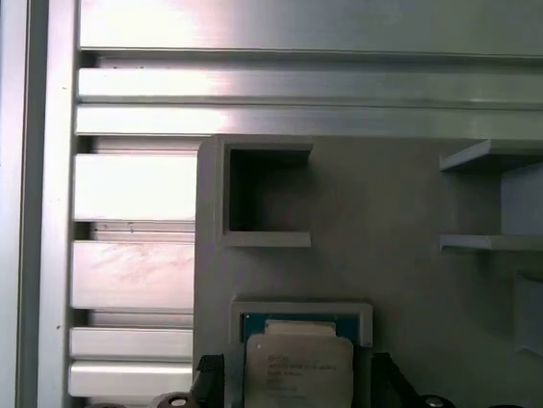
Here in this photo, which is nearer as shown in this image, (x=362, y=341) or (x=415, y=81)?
(x=362, y=341)

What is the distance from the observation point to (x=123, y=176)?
178mm

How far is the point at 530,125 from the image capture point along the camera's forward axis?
177 mm

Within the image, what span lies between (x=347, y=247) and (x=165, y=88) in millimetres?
111

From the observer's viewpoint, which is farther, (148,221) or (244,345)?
(148,221)

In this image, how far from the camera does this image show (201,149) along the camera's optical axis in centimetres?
17.2

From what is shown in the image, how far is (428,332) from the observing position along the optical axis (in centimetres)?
16.5

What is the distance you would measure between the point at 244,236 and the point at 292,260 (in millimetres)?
44

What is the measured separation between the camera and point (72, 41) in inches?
7.10

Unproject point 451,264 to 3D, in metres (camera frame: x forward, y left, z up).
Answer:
(0.167, -0.079, -0.027)

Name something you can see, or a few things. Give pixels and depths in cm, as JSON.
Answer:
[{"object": "shallow square light-grey nest", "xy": [300, 310], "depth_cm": 15.4}, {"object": "cpu", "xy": [296, 370], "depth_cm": 15.0}]

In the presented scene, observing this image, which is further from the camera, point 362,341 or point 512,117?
point 512,117

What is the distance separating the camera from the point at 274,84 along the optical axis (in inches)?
7.08

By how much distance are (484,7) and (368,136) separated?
8.3 centimetres

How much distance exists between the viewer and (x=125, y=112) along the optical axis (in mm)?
180

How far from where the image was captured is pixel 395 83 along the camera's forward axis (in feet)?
0.588

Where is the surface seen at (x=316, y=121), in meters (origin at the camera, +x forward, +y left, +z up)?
(0.178, -0.021, 0.038)

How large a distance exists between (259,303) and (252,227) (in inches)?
1.30
